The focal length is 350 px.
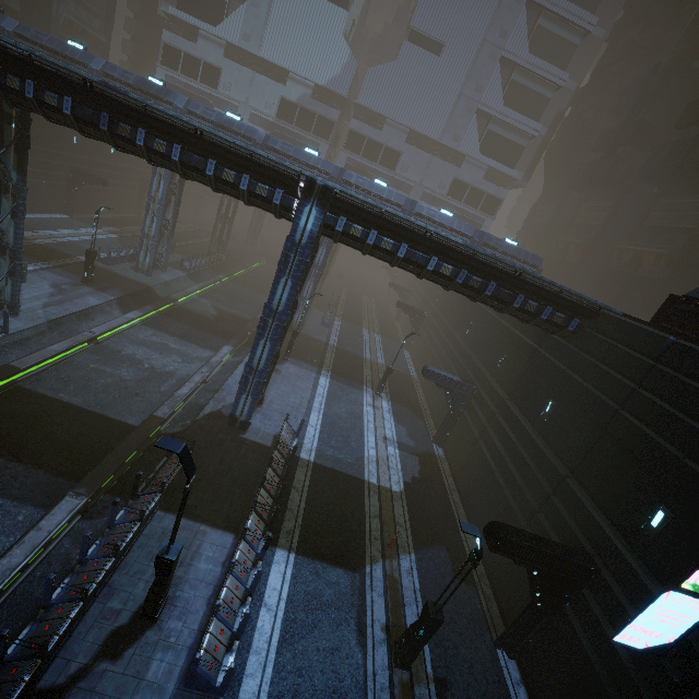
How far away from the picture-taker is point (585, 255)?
4003 centimetres

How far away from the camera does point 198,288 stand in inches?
1308

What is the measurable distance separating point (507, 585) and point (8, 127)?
28936 mm

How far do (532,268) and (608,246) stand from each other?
54.9 ft

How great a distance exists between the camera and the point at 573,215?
148 feet

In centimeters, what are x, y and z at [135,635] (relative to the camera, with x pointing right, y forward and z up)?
(-551, 902, -737)

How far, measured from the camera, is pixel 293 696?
9.16 meters

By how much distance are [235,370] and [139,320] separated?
29.0 feet

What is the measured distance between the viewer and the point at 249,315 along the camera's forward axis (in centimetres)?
3438

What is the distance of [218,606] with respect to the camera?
30.2 feet

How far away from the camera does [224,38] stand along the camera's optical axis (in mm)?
43812

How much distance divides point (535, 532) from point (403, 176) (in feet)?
156

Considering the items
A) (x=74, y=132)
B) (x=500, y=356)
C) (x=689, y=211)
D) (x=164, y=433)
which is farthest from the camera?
(x=74, y=132)

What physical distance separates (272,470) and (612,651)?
12.3 metres

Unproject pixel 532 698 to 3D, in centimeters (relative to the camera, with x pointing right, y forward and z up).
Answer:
(600, 1146, -1144)

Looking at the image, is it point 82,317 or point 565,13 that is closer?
point 82,317

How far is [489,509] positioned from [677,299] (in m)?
11.6

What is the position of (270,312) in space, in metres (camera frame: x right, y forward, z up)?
(-3.45, 15.22, 1.59)

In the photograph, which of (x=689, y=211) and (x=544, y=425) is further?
(x=689, y=211)

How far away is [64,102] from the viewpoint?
12562 millimetres

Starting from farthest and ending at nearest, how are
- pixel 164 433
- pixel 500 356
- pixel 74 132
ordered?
pixel 74 132 → pixel 500 356 → pixel 164 433

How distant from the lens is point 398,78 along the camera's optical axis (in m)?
45.1

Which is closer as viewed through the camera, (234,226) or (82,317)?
(82,317)
